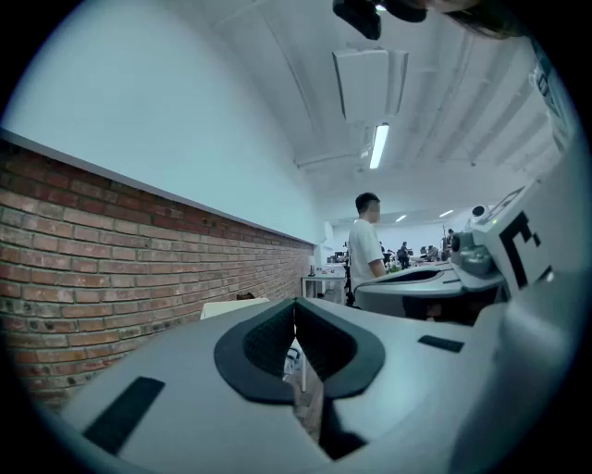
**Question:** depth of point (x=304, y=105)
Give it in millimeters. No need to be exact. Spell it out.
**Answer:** One thousand four hundred seventy-five millimetres.

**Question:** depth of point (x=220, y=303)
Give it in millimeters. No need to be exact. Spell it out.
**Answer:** Six hundred seventy-four millimetres.

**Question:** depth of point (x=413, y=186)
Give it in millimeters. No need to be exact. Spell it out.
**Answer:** Two thousand nine hundred forty-one millimetres.

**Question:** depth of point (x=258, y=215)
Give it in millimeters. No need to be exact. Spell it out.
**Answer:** One thousand one hundred sixty-six millimetres.

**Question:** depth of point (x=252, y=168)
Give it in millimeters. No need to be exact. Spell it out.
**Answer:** One thousand one hundred seventeen millimetres.

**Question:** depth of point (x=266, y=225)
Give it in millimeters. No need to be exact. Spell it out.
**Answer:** One thousand two hundred eighty-six millimetres.

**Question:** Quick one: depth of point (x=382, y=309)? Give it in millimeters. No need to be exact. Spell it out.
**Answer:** One hundred two millimetres.

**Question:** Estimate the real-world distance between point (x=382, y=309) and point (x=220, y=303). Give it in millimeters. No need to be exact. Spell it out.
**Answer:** Eight hundred sixteen millimetres.

